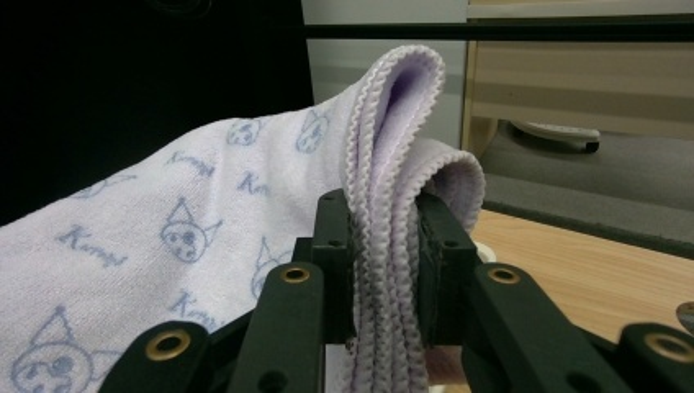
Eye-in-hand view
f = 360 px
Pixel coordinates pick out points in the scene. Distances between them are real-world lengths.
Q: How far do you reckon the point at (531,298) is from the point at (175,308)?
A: 99 mm
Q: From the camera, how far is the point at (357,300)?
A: 90 mm
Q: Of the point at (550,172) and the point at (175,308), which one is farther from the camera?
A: The point at (550,172)
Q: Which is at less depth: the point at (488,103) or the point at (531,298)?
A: The point at (531,298)
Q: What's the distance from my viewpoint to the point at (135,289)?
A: 108 mm
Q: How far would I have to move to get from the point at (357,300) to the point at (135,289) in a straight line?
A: 70 mm
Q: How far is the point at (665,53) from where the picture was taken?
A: 985 mm
